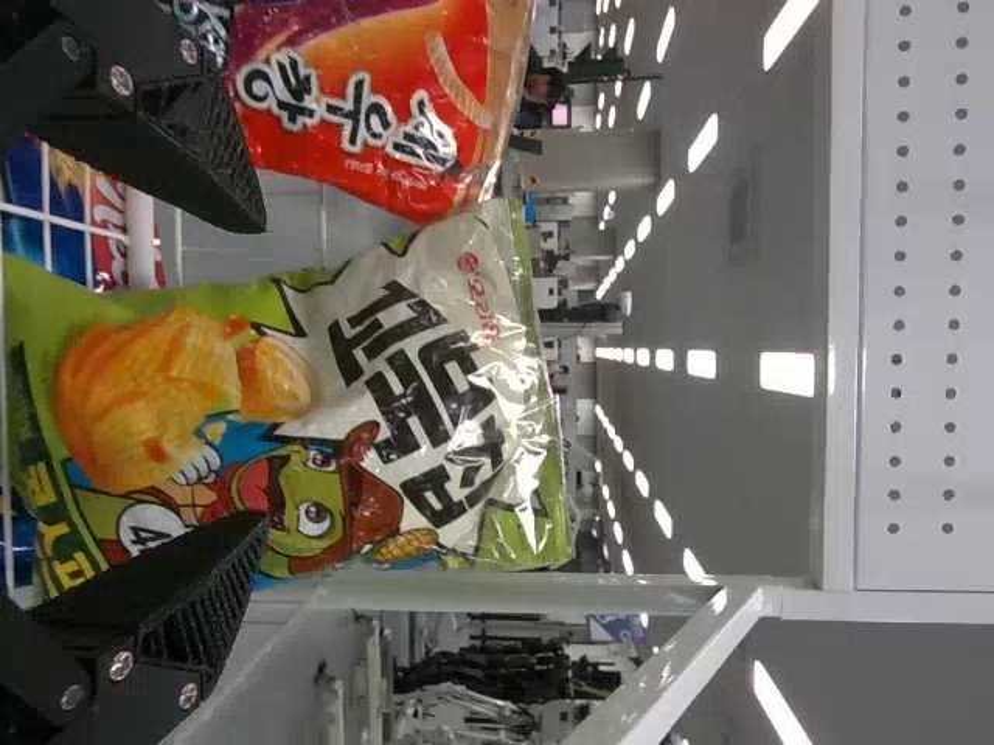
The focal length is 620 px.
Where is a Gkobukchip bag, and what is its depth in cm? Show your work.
Position in the image: (357, 404)
Edges: (11, 445), (548, 380)
Apparent size = √((548 − 11)² + (445 − 380)²) = 541 px
Physical size ≈ 21.0 cm
Depth = focal length × physical size ÷ apparent size = 620 × 21.0 ÷ 541 = 24.1 cm
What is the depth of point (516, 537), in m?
0.263
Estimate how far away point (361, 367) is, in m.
0.248
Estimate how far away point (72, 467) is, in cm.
22.1
